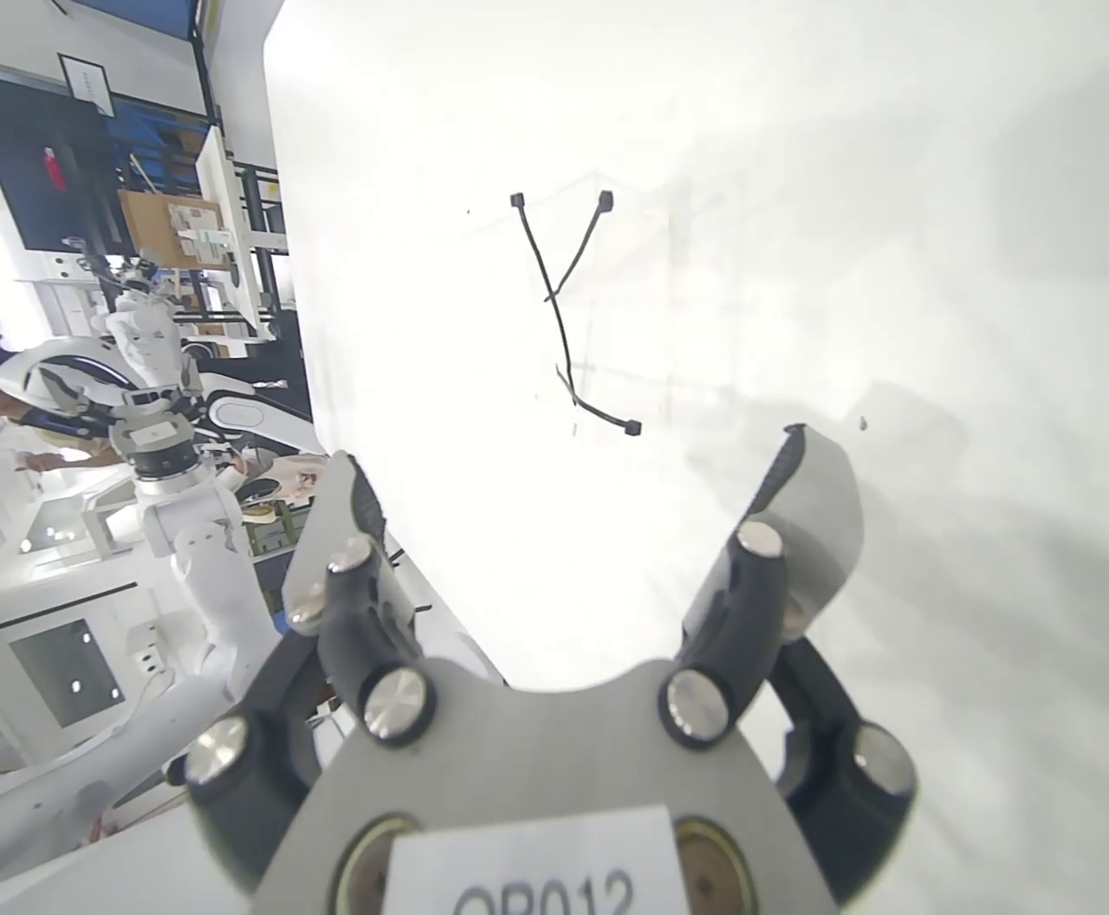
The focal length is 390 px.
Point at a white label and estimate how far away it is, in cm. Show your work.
Pixel: (613, 862)
Opposite edges: (391, 860), (677, 860)
Size in pixels = 677 - 391 = 286 px
Physical size ~ 3.2 cm
Distance = focal length * physical size / size in pixels = 390 * 3.2 / 286 = 4.4 cm
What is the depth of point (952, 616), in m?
0.11
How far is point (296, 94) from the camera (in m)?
0.41
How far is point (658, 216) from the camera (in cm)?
14.5
